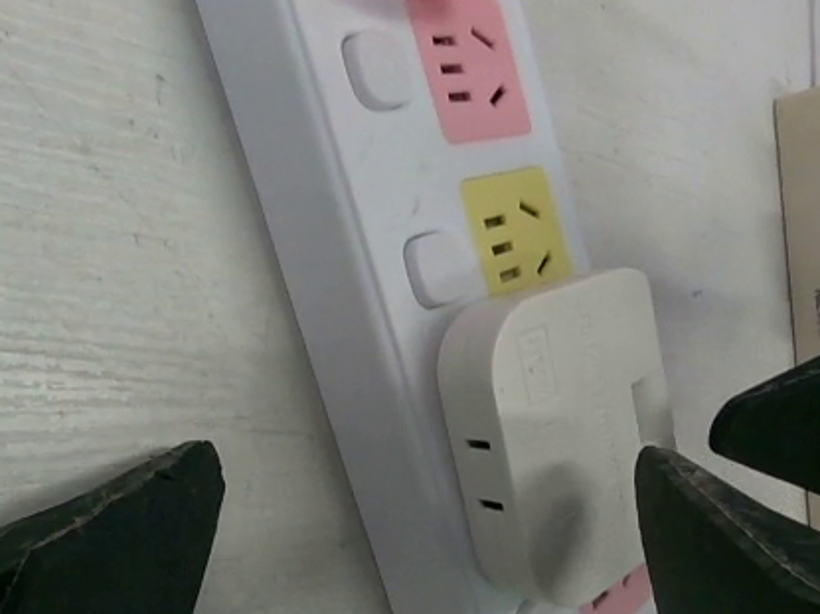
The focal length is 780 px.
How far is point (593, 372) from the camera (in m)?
0.16
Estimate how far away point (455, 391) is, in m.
0.15
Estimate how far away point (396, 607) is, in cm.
17.7
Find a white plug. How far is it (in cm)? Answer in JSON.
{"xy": [550, 370], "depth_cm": 15.4}
